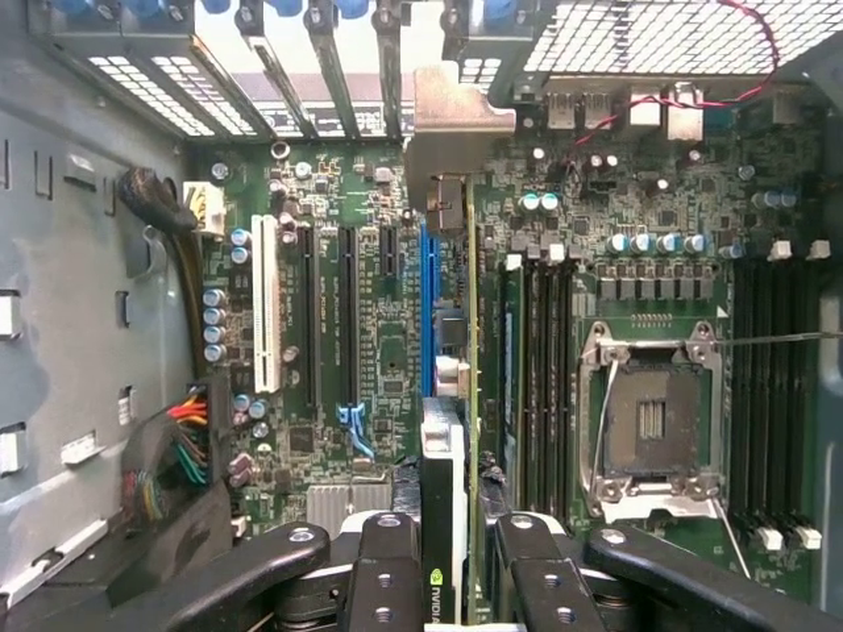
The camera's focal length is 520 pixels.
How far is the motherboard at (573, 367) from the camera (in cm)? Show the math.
Physical span ≈ 30.4 cm
Edge pixels: (232, 387), (815, 354)
Span in the image = sqrt((815 - 232)^2 + (387 - 354)^2) = 584 px
Distance = focal length * physical span / span in the image = 520 * 30.4 / 584 = 27.1 cm
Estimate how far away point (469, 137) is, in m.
0.13
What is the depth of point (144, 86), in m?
0.19
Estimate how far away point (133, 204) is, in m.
0.20
